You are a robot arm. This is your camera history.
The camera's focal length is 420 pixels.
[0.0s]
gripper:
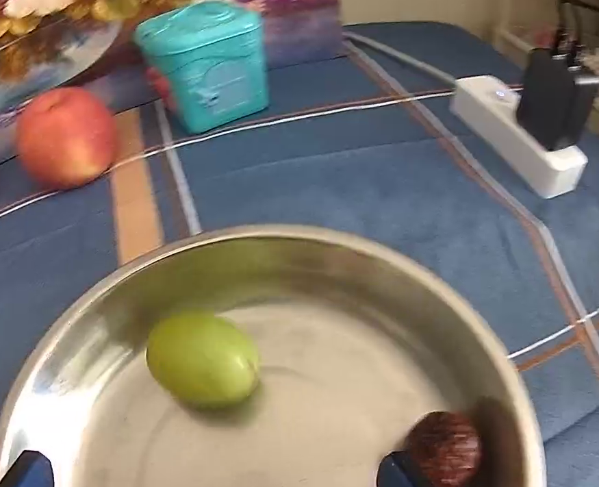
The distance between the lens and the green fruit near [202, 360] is 0.16m.
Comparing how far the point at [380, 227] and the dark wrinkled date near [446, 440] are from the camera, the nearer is the dark wrinkled date near [446, 440].
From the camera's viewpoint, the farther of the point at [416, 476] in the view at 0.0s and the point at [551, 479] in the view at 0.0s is the point at [551, 479] in the view at 0.0s.
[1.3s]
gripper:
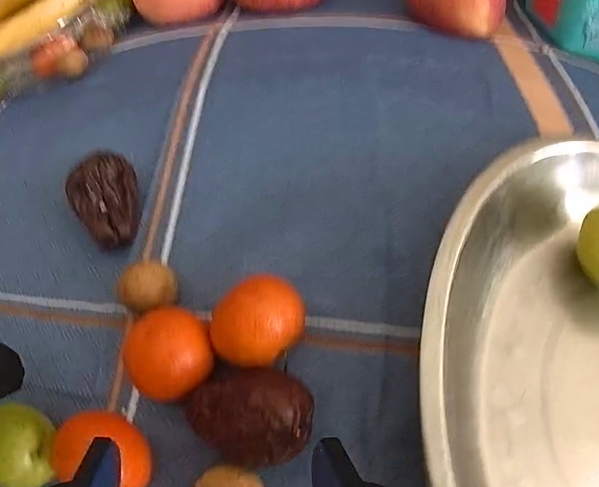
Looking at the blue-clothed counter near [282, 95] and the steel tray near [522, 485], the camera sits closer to the steel tray.
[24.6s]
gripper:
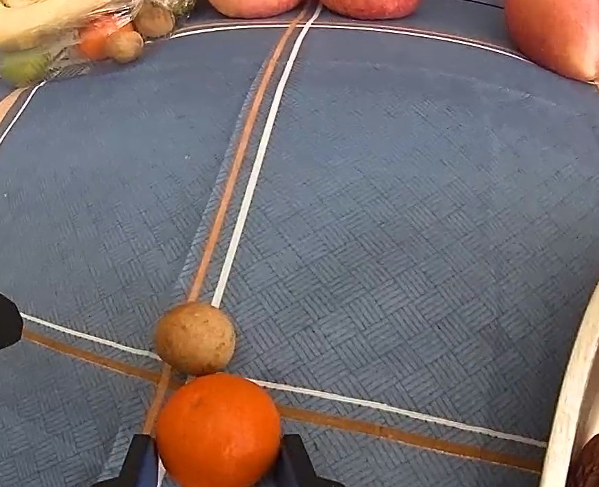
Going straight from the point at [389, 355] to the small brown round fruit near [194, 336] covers 0.06m.
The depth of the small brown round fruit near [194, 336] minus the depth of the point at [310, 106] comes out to -0.08m.
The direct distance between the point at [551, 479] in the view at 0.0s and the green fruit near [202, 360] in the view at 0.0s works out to 0.18m.
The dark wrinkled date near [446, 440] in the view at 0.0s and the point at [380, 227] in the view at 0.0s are 0.12m apart.
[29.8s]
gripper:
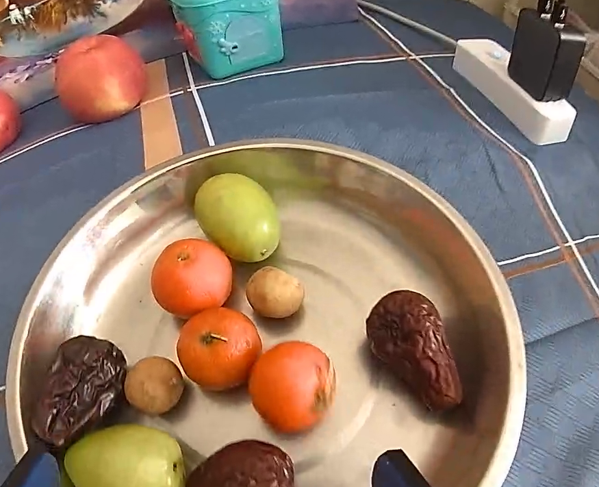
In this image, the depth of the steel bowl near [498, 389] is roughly 0.15m.
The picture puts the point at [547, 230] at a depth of 0.23m.
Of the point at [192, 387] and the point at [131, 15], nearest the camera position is the point at [192, 387].
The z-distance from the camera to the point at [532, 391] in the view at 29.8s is 0.18m.
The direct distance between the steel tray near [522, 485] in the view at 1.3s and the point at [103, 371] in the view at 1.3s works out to 0.18m.
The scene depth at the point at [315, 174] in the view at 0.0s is 0.27m.
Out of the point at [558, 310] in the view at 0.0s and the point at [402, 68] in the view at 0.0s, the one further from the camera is the point at [402, 68] in the view at 0.0s.
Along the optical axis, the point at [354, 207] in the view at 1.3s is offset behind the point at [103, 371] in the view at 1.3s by 0.03m.
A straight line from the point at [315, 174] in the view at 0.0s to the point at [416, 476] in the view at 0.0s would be 0.20m long.
